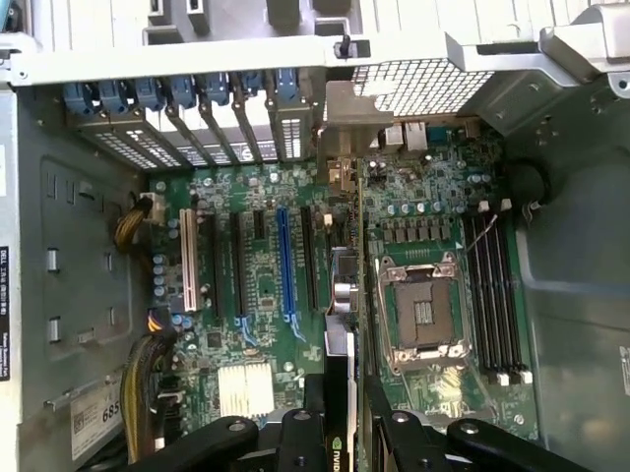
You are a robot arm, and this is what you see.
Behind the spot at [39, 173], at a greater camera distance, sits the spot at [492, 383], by 0.121 m.
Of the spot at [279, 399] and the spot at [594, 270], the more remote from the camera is the spot at [279, 399].
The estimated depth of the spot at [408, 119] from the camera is 0.319 m.
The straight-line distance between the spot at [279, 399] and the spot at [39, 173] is 0.237 m.
